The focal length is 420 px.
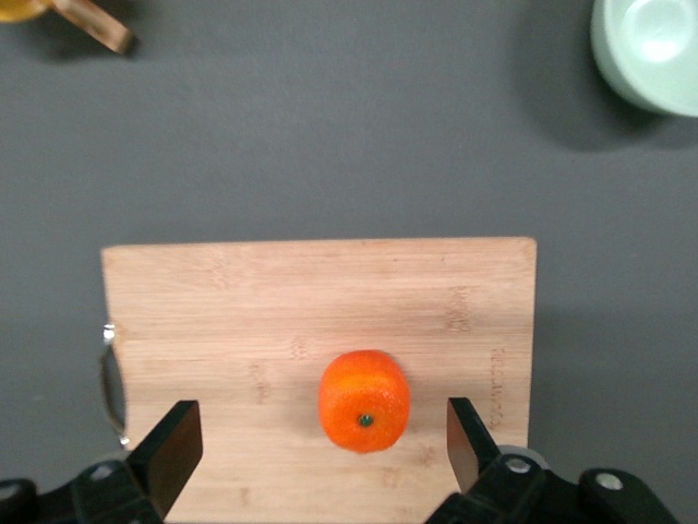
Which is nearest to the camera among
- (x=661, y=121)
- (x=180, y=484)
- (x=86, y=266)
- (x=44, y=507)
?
(x=44, y=507)

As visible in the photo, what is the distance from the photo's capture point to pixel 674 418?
343 millimetres

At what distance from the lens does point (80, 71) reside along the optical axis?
316 millimetres

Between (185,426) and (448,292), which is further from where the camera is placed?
(448,292)

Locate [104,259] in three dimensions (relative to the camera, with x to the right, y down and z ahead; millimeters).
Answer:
(-193, -6, 327)

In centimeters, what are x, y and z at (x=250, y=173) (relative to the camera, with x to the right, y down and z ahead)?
(-7.8, -7.2, 32.4)

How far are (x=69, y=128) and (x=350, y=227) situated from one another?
0.755 feet

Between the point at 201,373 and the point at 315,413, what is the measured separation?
0.320ft

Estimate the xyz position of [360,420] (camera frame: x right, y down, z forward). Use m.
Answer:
(0.005, 0.103, 0.282)

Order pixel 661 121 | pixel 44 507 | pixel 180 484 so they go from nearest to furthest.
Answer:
pixel 44 507 < pixel 180 484 < pixel 661 121

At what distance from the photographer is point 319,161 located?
321 millimetres

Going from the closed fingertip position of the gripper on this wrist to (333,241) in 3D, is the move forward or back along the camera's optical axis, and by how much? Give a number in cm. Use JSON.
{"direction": "forward", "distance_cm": 15.7}

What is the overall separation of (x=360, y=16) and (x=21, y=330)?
0.37m

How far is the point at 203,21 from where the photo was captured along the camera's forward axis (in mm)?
308

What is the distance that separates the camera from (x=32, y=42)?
31.4 cm

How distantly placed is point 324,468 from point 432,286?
17.7 centimetres

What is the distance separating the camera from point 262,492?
0.35m

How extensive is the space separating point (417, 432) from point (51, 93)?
1.275 ft

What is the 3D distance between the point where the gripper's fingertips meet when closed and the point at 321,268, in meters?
0.17

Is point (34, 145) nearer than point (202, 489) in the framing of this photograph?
Yes

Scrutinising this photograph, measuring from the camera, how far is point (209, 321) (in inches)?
13.08

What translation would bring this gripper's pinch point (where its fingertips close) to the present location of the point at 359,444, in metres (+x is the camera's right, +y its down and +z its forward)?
(0.015, 0.059, 0.123)

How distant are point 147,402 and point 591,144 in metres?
0.40

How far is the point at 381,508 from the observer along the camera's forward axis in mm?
354

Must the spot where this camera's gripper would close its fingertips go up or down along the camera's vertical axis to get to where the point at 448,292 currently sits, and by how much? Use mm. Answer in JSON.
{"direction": "up", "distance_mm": 43}

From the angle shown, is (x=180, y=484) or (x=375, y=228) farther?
(x=375, y=228)

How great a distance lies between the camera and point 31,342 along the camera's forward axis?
0.35 metres
